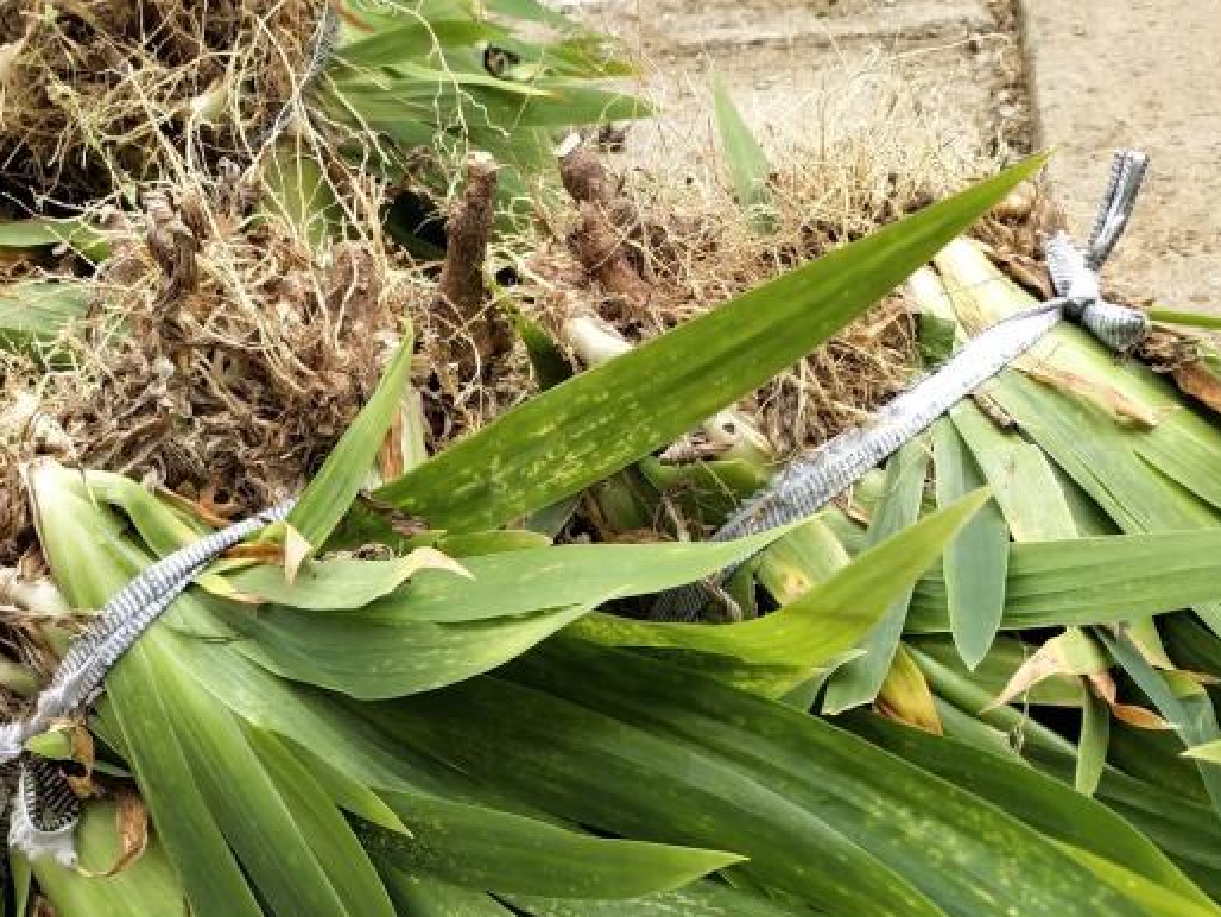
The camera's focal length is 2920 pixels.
The camera sees the gray fabric strip tie located at (941, 383) at a depth of 0.945 metres.
